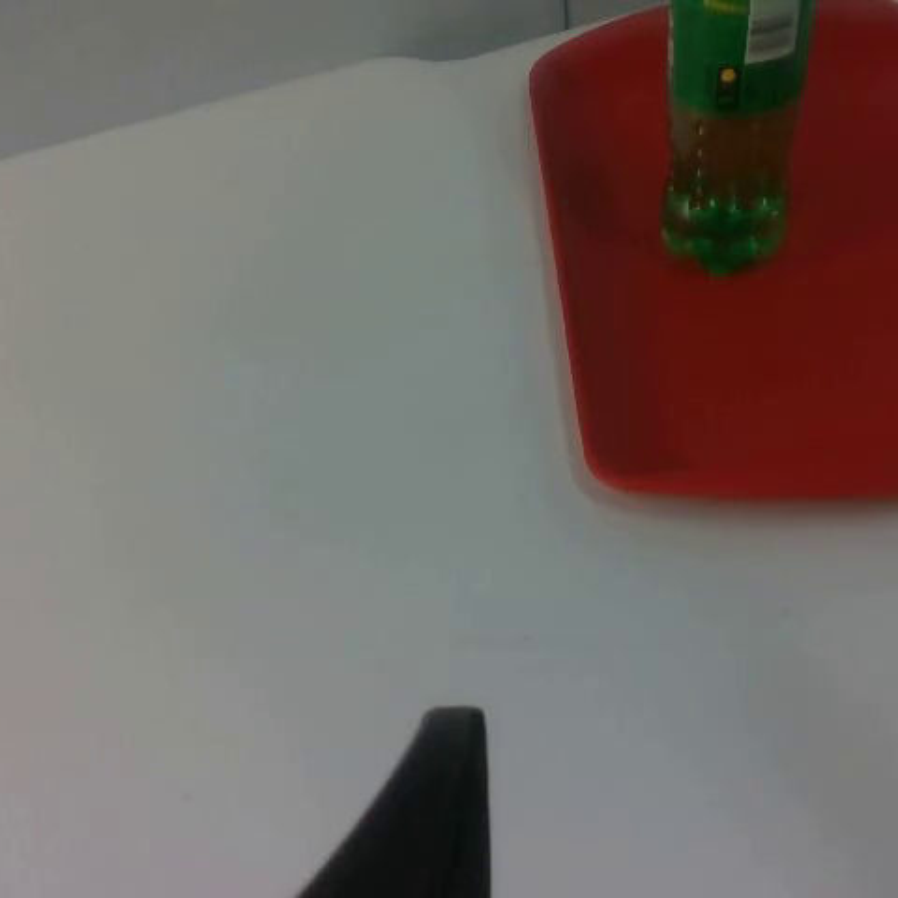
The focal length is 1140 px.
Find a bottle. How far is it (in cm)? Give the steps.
Pixel: (739, 51)
Edges: (670, 135), (791, 138)
Apparent size = √((791 - 670)² + (138 - 135)²) = 121 px
True size ≈ 5.6 cm
Depth = focal length · true size / apparent size = 1140 · 5.6 / 121 = 52.8 cm
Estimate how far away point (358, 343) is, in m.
0.570
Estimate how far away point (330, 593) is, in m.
0.475
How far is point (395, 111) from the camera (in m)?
0.699
